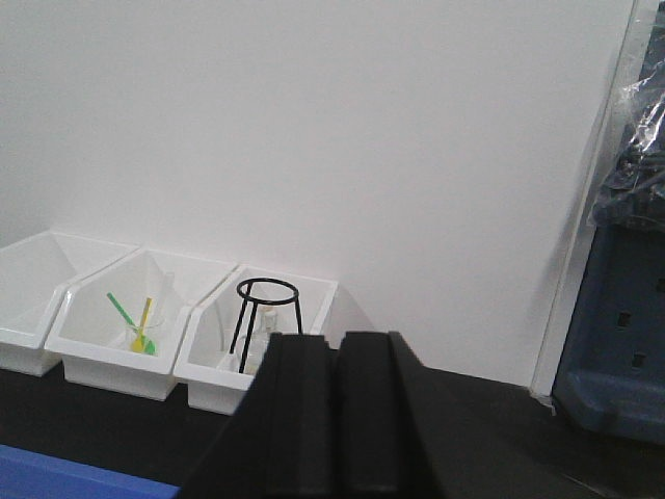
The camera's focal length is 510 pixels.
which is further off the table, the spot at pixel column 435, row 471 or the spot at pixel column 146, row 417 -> The spot at pixel column 435, row 471.
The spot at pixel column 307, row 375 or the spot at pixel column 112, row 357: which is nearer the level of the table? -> The spot at pixel column 112, row 357.
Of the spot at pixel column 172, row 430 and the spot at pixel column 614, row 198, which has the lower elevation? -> The spot at pixel column 172, row 430.
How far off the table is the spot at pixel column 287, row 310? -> 101 millimetres.
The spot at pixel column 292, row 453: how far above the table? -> 337 millimetres.
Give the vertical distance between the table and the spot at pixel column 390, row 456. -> 336 millimetres.
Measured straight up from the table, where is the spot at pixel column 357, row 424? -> 336 millimetres.
